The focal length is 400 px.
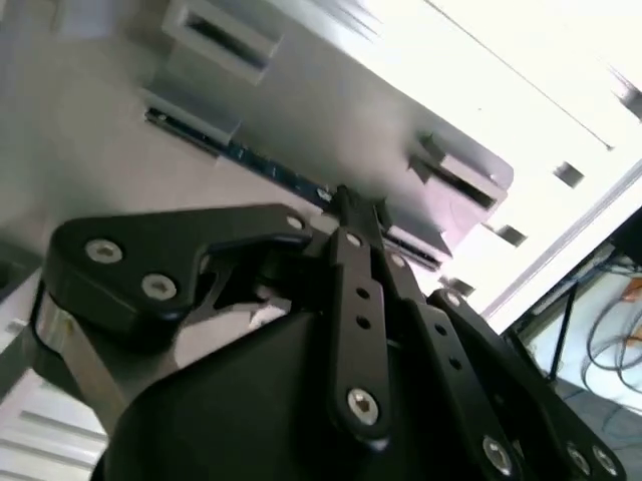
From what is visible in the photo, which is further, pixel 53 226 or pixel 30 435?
pixel 30 435

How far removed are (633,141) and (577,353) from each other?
1303mm

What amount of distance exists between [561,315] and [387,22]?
48.41 inches

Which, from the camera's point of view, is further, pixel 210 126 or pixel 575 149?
pixel 575 149

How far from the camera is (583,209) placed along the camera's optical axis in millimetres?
201

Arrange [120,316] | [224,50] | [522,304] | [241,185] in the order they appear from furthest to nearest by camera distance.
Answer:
1. [522,304]
2. [241,185]
3. [224,50]
4. [120,316]

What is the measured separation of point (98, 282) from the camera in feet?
0.226

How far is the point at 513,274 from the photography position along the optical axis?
22.0cm

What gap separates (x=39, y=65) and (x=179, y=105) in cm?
6.5

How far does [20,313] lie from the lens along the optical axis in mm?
197

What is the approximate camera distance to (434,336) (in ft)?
0.302

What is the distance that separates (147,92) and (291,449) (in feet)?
0.420

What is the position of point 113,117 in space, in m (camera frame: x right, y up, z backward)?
(-0.087, 0.051, -0.167)

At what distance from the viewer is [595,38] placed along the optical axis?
16.1 centimetres

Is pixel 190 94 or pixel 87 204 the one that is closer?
pixel 190 94

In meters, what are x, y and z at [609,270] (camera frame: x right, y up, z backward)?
(0.763, -0.086, -1.035)

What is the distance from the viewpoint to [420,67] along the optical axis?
0.542ft

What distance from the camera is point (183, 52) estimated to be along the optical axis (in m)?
0.154

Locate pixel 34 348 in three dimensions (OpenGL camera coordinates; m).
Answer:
(-0.060, -0.023, -0.082)

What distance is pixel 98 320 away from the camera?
7.1 cm

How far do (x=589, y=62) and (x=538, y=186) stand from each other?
0.057 meters

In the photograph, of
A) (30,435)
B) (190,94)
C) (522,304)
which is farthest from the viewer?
(30,435)

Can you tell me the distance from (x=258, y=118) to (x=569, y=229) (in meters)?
0.168
